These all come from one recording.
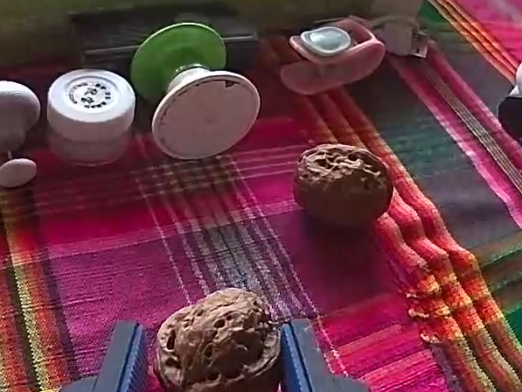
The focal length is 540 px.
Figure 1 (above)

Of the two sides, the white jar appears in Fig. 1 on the left.
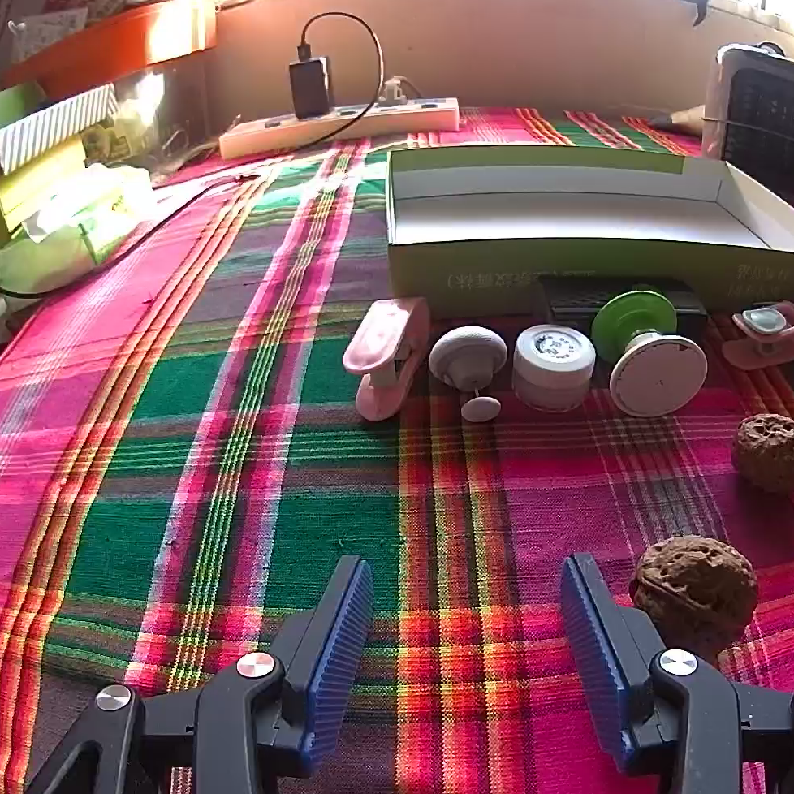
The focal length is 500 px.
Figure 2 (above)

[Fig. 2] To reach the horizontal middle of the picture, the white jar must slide left.
